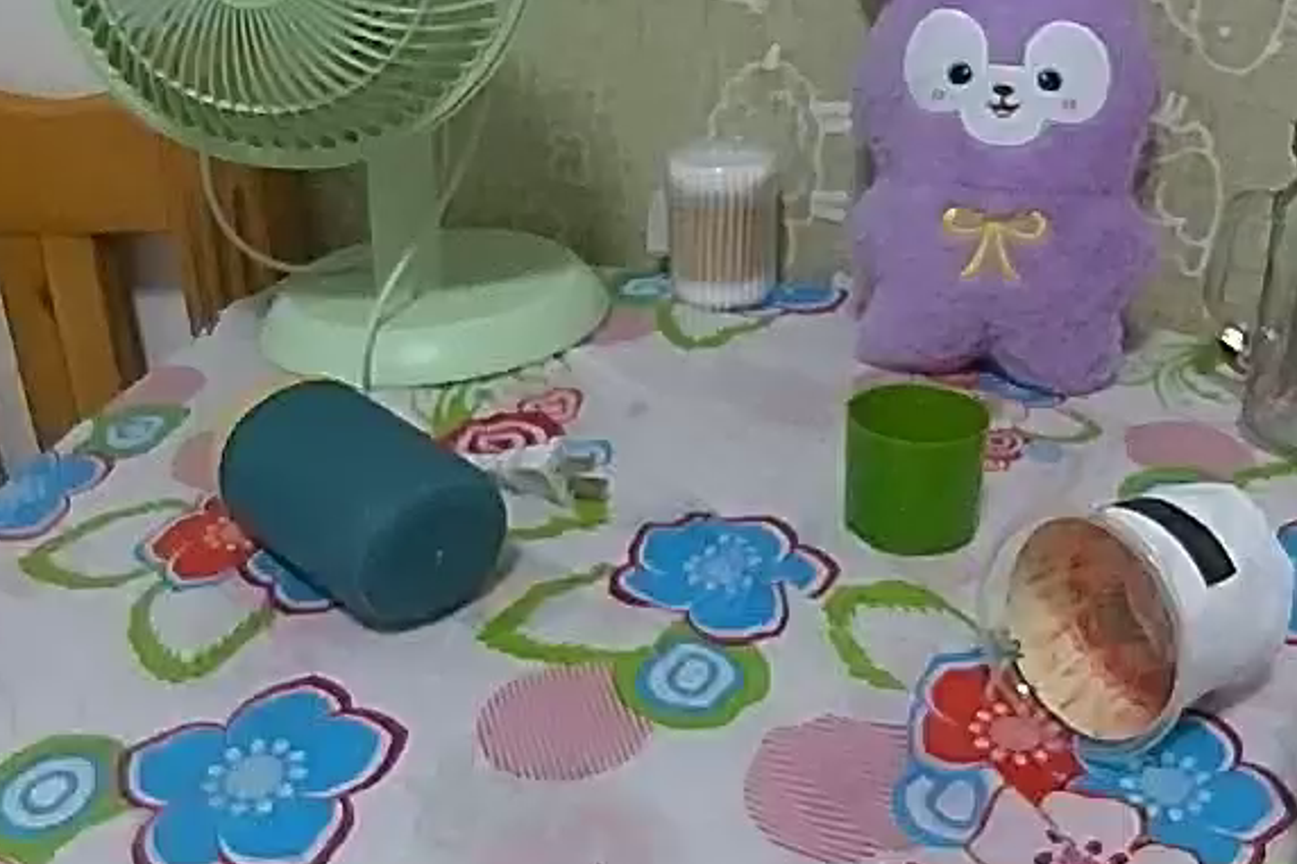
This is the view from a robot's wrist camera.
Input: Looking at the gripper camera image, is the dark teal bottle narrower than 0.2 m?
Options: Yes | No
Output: Yes
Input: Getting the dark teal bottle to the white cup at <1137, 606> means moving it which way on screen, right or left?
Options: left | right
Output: right
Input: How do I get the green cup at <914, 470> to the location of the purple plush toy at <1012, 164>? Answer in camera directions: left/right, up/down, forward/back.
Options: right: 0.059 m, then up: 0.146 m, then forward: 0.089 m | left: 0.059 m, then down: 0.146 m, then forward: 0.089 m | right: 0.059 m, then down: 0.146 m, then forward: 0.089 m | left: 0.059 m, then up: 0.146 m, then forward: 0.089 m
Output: right: 0.059 m, then up: 0.146 m, then forward: 0.089 m
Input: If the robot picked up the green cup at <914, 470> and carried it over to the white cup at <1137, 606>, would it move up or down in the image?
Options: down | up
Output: down
